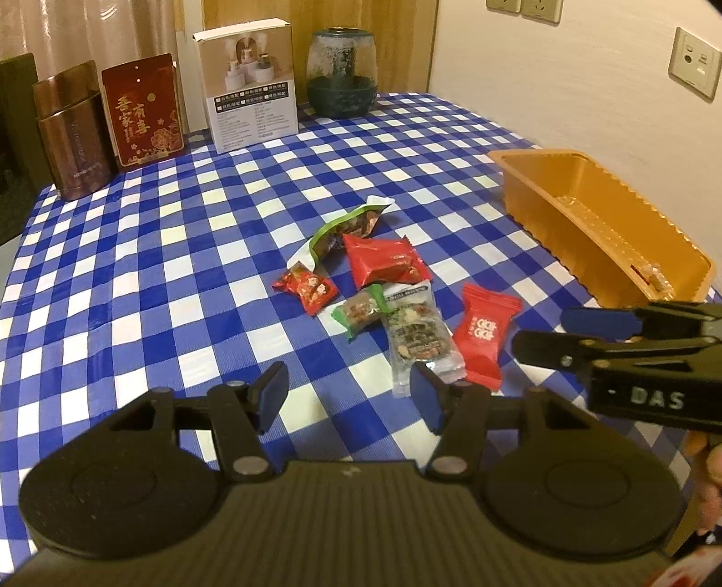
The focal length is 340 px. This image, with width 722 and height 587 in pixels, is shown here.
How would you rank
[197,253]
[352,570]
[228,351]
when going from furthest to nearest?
[197,253]
[228,351]
[352,570]

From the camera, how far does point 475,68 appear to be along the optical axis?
56.8 centimetres

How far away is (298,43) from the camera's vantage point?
485mm

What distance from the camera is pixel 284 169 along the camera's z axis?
0.405 meters

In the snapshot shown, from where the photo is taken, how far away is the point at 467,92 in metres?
0.618

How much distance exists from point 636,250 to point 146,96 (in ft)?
2.283

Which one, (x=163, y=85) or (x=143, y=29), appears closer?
(x=163, y=85)

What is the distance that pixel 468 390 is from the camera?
0.311 feet

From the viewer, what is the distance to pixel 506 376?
22.1 centimetres

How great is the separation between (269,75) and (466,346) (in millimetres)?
431

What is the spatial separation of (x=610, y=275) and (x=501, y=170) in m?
0.258

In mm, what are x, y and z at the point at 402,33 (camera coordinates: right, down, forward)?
(96, -558, 567)

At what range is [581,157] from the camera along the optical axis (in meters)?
0.382

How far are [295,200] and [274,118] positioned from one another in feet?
0.621

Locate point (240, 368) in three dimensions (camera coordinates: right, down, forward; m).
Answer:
(-0.081, 0.051, 0.216)

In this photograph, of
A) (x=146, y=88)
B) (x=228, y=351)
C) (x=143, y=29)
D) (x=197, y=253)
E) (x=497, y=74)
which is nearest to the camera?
(x=228, y=351)

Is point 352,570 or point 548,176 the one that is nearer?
point 352,570

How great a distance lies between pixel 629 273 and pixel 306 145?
433 millimetres

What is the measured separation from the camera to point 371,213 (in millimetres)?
307

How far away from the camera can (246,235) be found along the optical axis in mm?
313

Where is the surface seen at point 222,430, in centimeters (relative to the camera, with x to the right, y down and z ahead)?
(-3.3, 3.3, 7.1)

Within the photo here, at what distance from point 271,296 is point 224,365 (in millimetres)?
71

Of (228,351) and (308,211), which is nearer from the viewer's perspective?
(228,351)
